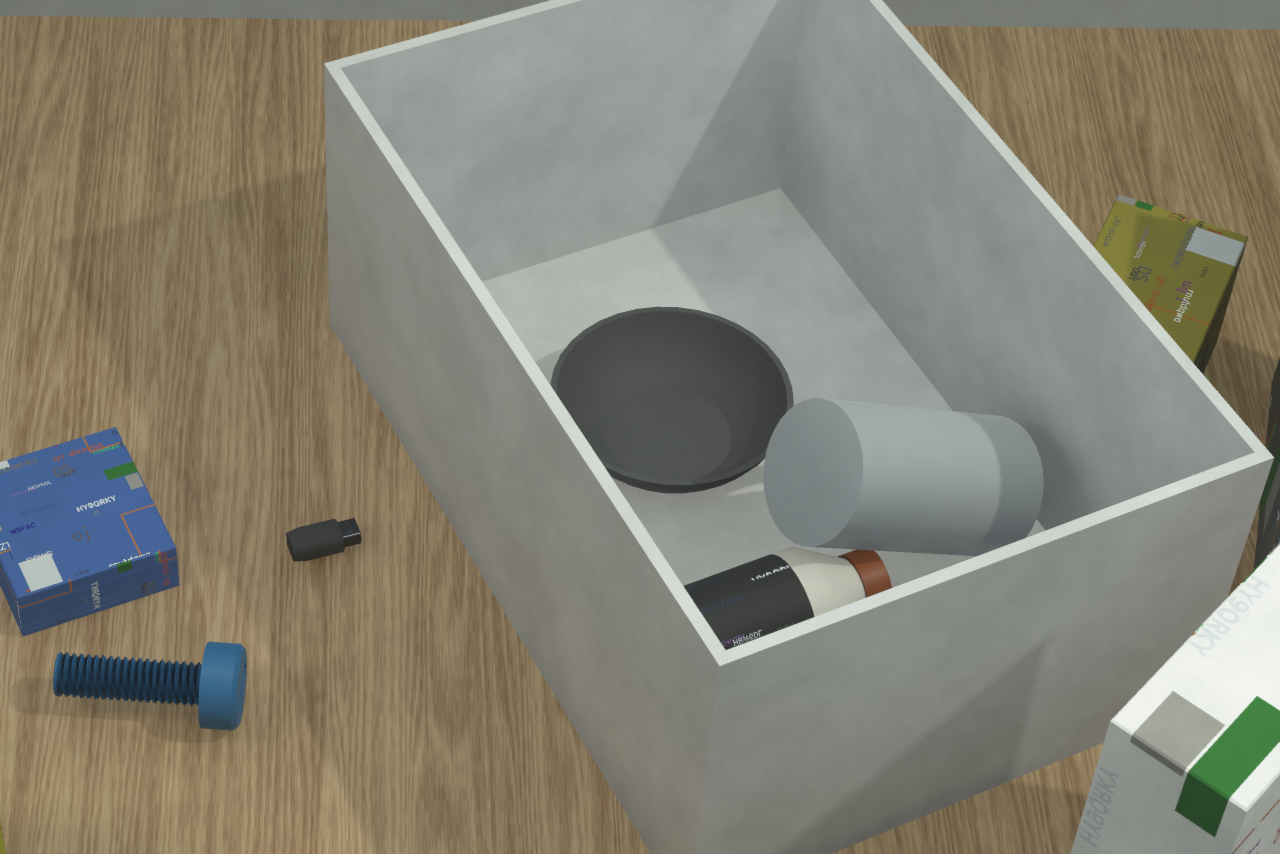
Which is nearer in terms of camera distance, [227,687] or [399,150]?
[227,687]

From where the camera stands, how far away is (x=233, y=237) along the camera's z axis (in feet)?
4.92

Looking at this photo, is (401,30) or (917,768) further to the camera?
(401,30)

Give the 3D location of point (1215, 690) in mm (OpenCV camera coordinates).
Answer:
(194, 89, 987)

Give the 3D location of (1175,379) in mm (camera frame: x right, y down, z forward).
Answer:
(228, -20, 1247)

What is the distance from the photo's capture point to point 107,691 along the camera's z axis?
127.6 cm

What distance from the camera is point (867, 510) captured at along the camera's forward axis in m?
1.28

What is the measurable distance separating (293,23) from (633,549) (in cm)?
55.9

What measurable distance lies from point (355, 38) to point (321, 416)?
28.2 cm

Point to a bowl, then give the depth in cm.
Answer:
[673,397], 143.2 cm

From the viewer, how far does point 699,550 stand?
137.3 centimetres

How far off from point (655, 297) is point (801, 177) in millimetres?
104

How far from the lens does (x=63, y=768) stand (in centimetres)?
127.1

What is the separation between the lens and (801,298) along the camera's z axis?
58.66 inches

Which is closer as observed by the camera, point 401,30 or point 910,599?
point 910,599

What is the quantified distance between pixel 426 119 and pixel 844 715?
1.231ft

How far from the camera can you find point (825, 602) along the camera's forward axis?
129.6cm

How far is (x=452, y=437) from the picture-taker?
1.33 meters

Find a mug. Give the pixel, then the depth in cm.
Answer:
(901, 478), 128.3 cm
